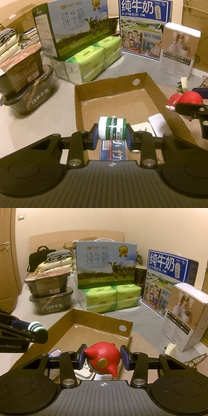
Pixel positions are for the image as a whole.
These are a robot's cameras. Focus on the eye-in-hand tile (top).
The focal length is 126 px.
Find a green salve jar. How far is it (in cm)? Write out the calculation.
Pixel: (112, 129)
Opposite edges: (112, 140), (112, 116)
Size in the image = 140 - 116 = 24 px
Actual size ≈ 2.7 cm
Distance = focal length · actual size / size in the image = 126 · 2.7 / 24 = 14.2 cm
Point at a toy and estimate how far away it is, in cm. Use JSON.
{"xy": [189, 98], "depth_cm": 15.9}
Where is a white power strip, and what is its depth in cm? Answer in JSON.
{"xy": [159, 123], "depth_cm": 28.0}
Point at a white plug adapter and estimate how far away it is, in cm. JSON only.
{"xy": [142, 127], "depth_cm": 26.6}
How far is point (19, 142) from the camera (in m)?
0.271
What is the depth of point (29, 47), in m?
0.335
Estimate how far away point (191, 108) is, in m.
0.143
